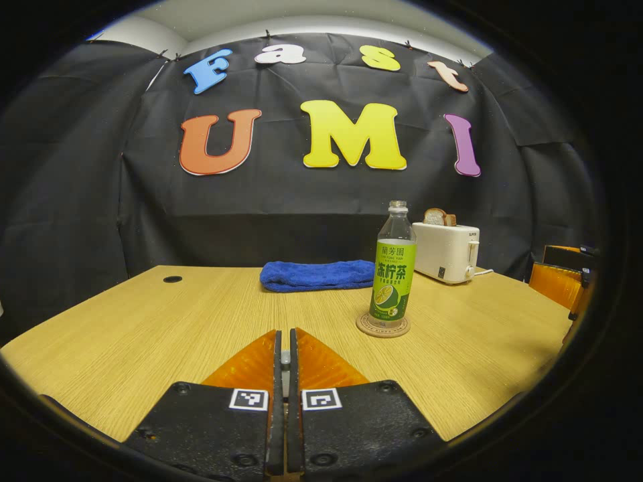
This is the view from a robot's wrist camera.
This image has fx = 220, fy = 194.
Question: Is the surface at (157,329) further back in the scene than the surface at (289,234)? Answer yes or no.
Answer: no

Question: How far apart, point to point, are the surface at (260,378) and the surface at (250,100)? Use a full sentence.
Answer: distance from the surface at (260,378) to the surface at (250,100) is roughly 86.0 cm

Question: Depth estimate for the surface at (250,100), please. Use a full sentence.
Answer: The surface at (250,100) has a depth from the camera of 59.0 cm.

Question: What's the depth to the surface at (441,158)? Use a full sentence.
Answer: The surface at (441,158) has a depth from the camera of 63.6 cm.

